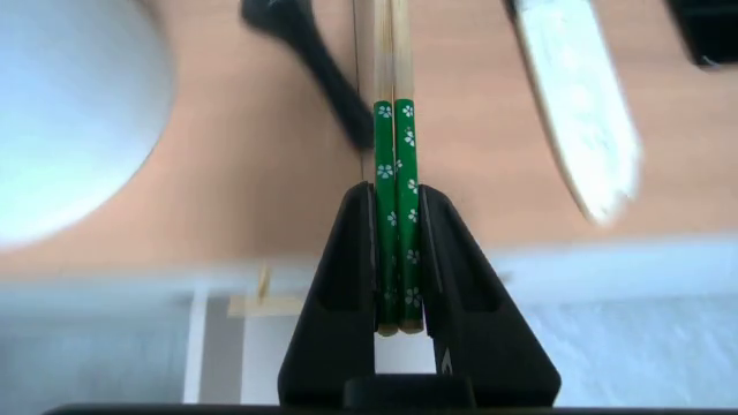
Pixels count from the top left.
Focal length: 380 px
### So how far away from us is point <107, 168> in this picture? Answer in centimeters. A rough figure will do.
20 centimeters

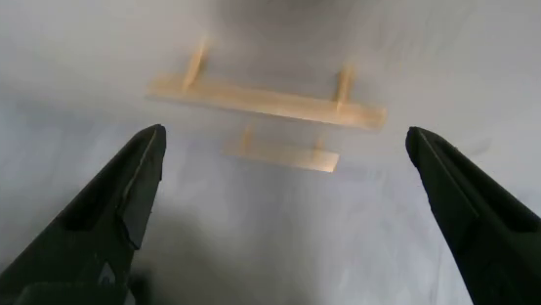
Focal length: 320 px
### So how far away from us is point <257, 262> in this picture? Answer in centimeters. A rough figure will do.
59 centimeters

